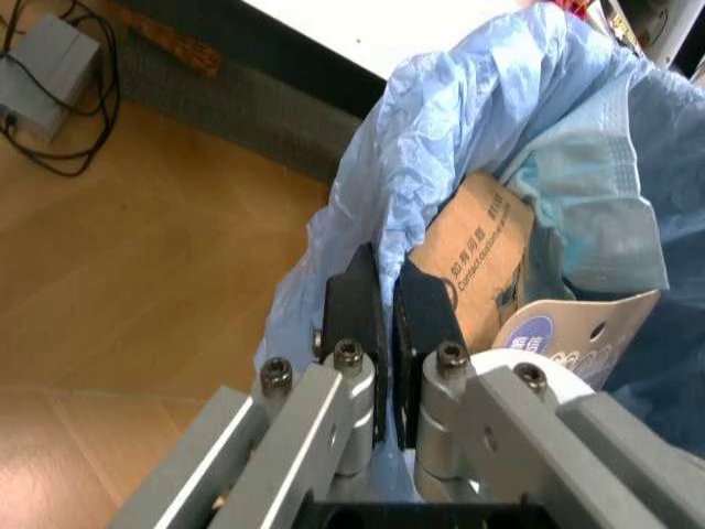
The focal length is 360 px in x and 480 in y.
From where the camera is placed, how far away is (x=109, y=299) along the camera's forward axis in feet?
2.587

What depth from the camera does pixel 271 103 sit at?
104.6 centimetres

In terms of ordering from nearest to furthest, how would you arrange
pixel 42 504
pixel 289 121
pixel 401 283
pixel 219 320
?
pixel 401 283, pixel 42 504, pixel 219 320, pixel 289 121

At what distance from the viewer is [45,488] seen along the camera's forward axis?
2.095 ft

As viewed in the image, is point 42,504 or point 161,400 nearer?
point 42,504

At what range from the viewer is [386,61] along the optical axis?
0.229m

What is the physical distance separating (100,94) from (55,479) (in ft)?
2.311

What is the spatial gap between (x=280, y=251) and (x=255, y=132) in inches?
11.07

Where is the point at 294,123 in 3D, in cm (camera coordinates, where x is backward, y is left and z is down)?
(-107.2, 16.4, -32.3)

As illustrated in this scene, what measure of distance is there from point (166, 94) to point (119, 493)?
2.426 ft

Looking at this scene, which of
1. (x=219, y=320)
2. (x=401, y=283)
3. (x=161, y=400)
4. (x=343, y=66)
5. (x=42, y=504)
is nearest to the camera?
(x=401, y=283)

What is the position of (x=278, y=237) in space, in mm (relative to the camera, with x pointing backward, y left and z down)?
(-1052, 209, -65)

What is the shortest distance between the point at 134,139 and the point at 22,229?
0.298m

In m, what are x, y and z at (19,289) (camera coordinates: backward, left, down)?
(-0.717, 0.668, 0.033)

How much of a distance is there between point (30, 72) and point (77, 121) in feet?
0.360

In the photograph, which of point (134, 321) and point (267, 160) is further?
point (267, 160)

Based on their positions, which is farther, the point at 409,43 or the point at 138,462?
the point at 138,462

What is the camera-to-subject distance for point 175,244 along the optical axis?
90.0 centimetres

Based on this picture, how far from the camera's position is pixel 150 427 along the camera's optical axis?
0.744 metres

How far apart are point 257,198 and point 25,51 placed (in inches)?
22.98

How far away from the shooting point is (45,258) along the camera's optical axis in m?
0.756

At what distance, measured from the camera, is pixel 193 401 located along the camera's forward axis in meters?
0.796

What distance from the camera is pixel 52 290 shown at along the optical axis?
0.743m
